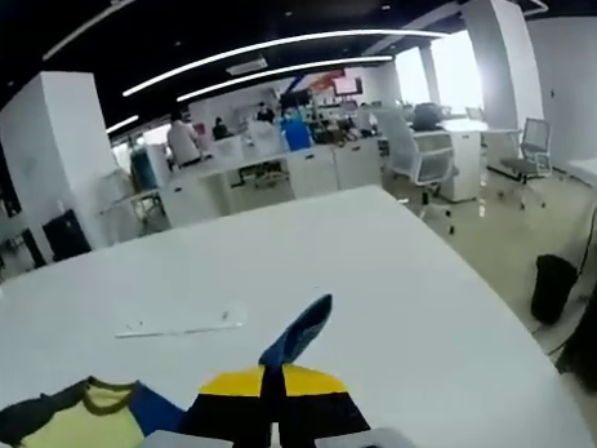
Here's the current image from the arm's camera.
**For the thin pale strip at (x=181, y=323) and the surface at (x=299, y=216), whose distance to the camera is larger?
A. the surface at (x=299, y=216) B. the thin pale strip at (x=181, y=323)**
A. the surface at (x=299, y=216)

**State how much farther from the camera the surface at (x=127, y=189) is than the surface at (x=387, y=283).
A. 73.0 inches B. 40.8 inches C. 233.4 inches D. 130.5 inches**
A. 73.0 inches

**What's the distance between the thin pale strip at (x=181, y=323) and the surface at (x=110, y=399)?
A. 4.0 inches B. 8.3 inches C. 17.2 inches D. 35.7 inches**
B. 8.3 inches

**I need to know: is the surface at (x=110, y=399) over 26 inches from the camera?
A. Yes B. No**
B. No

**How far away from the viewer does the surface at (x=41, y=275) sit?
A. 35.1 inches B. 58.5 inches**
A. 35.1 inches

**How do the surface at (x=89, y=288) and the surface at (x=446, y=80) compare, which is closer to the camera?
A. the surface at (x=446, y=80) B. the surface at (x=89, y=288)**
B. the surface at (x=89, y=288)

